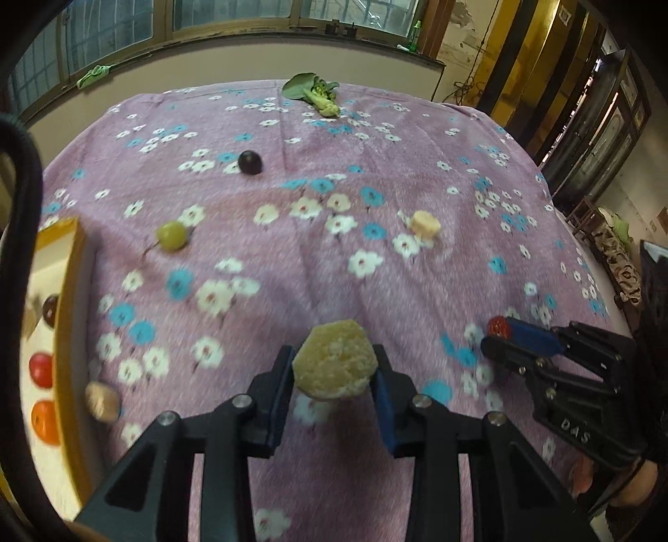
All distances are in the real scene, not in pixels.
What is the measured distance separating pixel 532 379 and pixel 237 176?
0.970 ft

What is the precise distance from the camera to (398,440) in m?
0.07

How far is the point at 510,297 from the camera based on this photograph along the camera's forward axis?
207mm

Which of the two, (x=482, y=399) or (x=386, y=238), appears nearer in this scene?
(x=482, y=399)

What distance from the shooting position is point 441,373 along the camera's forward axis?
15.8 centimetres

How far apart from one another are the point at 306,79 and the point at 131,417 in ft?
1.82

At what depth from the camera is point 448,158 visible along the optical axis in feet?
1.10

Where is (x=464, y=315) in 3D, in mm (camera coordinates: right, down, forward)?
(109, 23, 188)

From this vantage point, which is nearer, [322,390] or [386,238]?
[322,390]

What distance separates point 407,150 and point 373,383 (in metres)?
0.34

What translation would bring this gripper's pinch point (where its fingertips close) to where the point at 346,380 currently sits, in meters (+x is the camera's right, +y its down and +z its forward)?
(0.006, 0.001, -0.037)

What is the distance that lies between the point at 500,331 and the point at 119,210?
0.36 metres

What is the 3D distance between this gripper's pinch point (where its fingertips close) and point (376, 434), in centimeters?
6.0

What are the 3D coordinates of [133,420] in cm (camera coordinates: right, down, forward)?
(-12.4, 8.5, 11.0)

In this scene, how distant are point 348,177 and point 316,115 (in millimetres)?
201

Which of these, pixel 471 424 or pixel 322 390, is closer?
pixel 471 424

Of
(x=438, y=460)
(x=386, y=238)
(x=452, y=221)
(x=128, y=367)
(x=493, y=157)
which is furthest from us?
(x=493, y=157)

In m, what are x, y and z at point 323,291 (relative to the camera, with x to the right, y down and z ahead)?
(-0.004, 0.003, 0.176)

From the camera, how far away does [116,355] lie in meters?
0.13

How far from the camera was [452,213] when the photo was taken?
0.817 ft

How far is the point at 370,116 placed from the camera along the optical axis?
371 mm

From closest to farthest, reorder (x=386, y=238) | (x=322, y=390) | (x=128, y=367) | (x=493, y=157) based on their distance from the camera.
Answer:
(x=322, y=390), (x=128, y=367), (x=386, y=238), (x=493, y=157)

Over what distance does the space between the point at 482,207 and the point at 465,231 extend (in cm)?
7.8

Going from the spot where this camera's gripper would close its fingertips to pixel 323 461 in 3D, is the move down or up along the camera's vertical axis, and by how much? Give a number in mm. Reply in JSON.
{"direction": "down", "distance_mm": 64}

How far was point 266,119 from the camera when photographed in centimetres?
31.4

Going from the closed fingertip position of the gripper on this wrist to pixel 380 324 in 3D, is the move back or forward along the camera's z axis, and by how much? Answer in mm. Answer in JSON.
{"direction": "forward", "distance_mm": 39}

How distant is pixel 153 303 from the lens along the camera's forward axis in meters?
0.15
